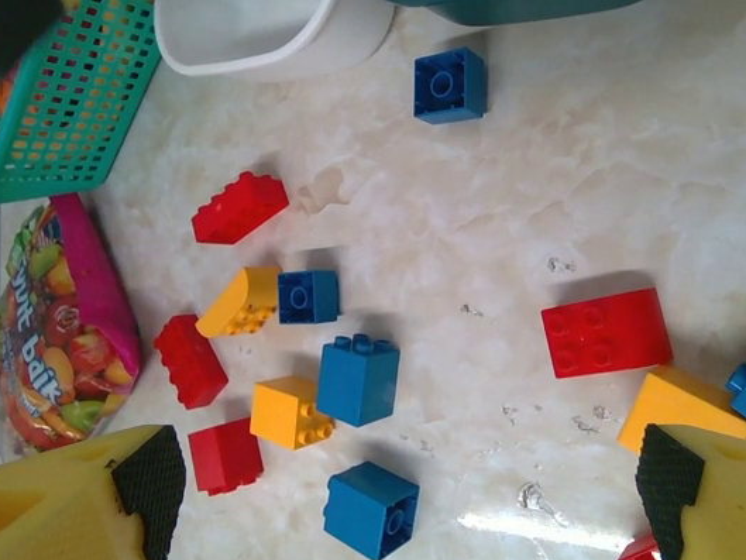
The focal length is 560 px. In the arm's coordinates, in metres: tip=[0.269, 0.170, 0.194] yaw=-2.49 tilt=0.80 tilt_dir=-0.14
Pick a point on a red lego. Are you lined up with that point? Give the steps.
Red lego: pixel (614, 332)
Going straight down, the gripper lands at: (645, 353)
Offset right in the picture: about -0.012 m
Offset up in the picture: about 0.009 m
Picture right, in the arm's axes = (cos(yaw), sin(yaw)) = (cos(-2.49), sin(-2.49)) = (-0.795, -0.606)
Picture up, in the arm's axes = (-sin(yaw), cos(yaw)) = (0.606, -0.795)
Move = offset right * picture right + offset up * picture up = -0.012 * (-0.795, -0.606) + 0.009 * (0.606, -0.795) = (0.015, 0.000) m
Goal = tip + move = (0.269, 0.170) + (0.015, 0.000) = (0.284, 0.170) m
Length of the move = sqrt(0.015^2 + 0.000^2) = 0.015 m
Lined up (within 0.02 m)? 0.015 < 0.02, so yes
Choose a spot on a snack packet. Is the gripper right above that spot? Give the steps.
Snack packet: pixel (65, 349)
Going straight down, the gripper lands at: (645, 353)
Offset right in the picture: about -0.428 m
Offset up in the picture: about -0.021 m
Picture right, in the arm's axes = (cos(yaw), sin(yaw)) = (cos(-2.49), sin(-2.49)) = (-0.795, -0.606)
Picture up, in the arm's axes = (-sin(yaw), cos(yaw)) = (0.606, -0.795)
Move = offset right * picture right + offset up * picture up = -0.428 * (-0.795, -0.606) + (-0.021) * (0.606, -0.795) = (0.328, 0.276) m
Goal = tip + move = (0.269, 0.170) + (0.328, 0.276) = (0.597, 0.446) m
Length of the move = sqrt(0.328^2 + 0.276^2) = 0.429 m
Lined up (within 0.02 m)? 0.429 >= 0.02, so no
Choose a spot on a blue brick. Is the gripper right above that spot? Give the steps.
Blue brick: pixel (370, 511)
Going straight down, the gripper lands at: (645, 353)
Offset right in the picture: about -0.134 m
Offset up in the picture: about -0.088 m
Picture right, in the arm's axes = (cos(yaw), sin(yaw)) = (cos(-2.49), sin(-2.49)) = (-0.795, -0.606)
Picture up, in the arm's axes = (-sin(yaw), cos(yaw)) = (0.606, -0.795)
Move = offset right * picture right + offset up * picture up = -0.134 * (-0.795, -0.606) + (-0.088) * (0.606, -0.795) = (0.053, 0.151) m
Goal = tip + move = (0.269, 0.170) + (0.053, 0.151) = (0.322, 0.321) m
Length of the move = sqrt(0.053^2 + 0.151^2) = 0.160 m
Lined up (within 0.02 m)? 0.160 >= 0.02, so no
